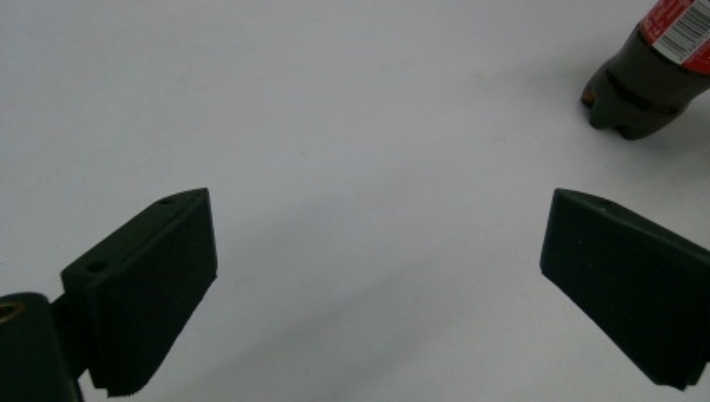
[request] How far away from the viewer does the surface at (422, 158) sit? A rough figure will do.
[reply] About 24 cm.
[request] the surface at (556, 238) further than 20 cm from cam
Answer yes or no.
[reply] No.
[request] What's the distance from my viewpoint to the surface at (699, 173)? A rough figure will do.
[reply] About 27 cm.
